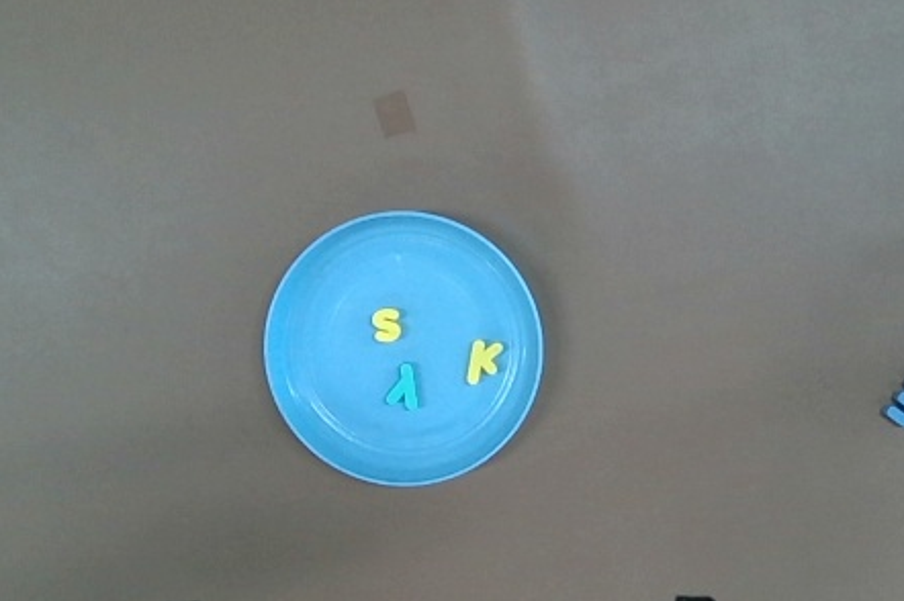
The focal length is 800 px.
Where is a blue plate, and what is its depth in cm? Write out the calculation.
Location: (322, 360)
Edges: (264, 348), (543, 348)
Span in pixels = 543 − 264 = 279 px
Physical span ≈ 19.8 cm
Depth = focal length × physical span / span in pixels = 800 × 19.8 / 279 = 56.8 cm
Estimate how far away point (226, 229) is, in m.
0.575
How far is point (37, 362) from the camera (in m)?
0.584
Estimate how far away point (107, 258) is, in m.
0.576
